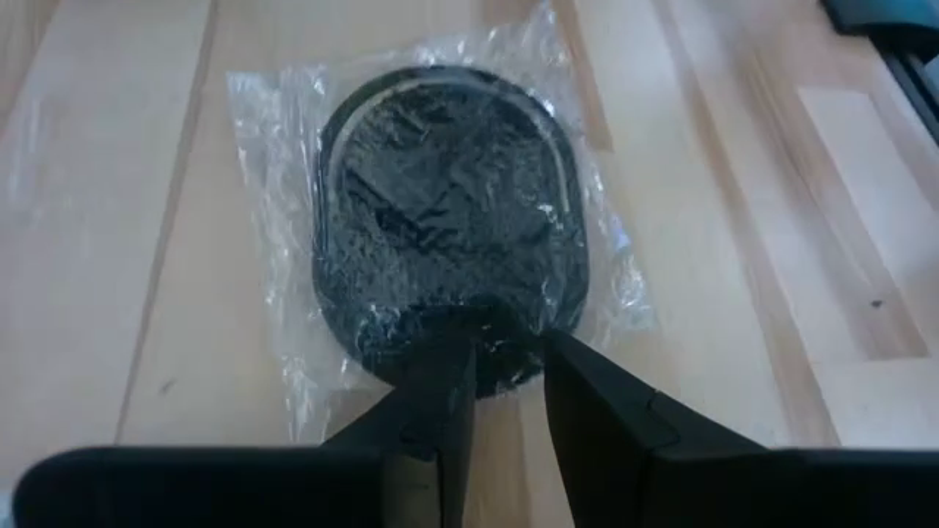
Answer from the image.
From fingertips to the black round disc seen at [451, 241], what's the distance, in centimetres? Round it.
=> 3 centimetres.
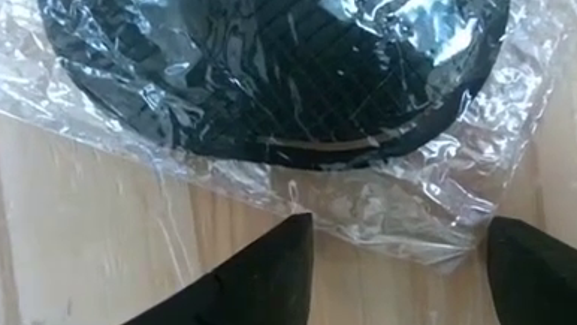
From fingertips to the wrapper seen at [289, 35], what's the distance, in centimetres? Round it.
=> 5 centimetres.
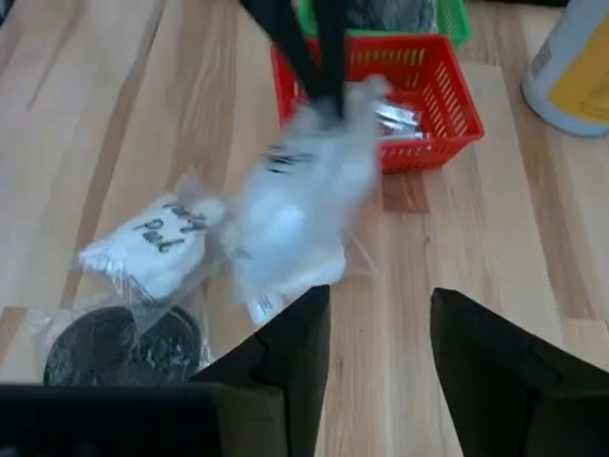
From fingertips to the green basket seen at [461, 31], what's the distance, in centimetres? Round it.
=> 34 centimetres.
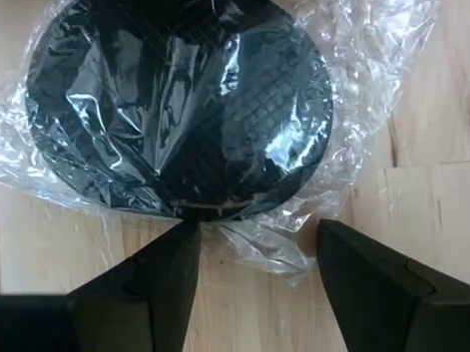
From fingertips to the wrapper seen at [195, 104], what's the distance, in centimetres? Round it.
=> 5 centimetres.
